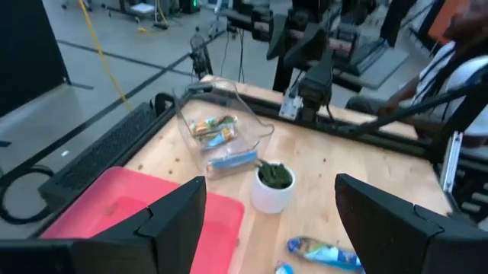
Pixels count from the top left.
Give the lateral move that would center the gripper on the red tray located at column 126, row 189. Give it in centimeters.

left 23.8 cm

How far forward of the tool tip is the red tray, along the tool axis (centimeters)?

30.8 cm

